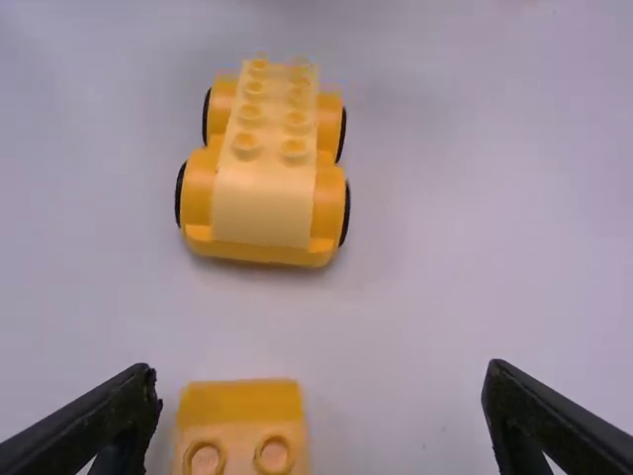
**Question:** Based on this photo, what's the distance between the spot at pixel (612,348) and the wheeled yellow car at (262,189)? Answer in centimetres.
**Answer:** 14.9 centimetres.

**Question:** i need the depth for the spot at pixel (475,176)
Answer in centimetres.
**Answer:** 20.2 centimetres.

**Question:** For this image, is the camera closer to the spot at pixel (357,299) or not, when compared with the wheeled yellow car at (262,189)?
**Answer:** Nope.

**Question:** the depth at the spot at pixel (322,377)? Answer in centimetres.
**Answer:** 12.8 centimetres.

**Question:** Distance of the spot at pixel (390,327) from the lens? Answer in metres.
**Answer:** 0.142 metres.

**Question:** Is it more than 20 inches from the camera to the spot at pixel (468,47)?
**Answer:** Nope.

